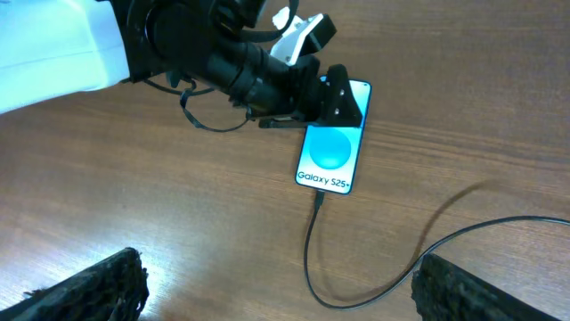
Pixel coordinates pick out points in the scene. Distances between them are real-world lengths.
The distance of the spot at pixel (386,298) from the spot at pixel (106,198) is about 46.7cm.
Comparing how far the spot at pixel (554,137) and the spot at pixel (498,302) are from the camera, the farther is the spot at pixel (554,137).
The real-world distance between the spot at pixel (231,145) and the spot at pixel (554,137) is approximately 41.2cm.
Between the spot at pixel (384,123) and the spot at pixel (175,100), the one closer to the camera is the spot at pixel (384,123).
